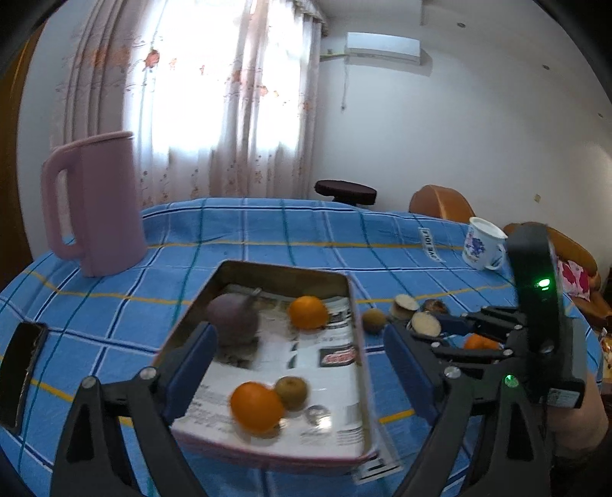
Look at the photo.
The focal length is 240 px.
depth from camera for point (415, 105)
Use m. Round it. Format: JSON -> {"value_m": 1.86}
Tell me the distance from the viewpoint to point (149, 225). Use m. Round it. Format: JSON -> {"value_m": 0.39}
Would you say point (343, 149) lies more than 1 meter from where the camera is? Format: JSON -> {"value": true}
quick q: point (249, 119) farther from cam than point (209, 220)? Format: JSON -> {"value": true}
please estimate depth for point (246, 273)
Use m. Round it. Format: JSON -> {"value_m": 0.27}
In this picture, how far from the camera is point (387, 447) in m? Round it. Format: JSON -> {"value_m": 0.13}
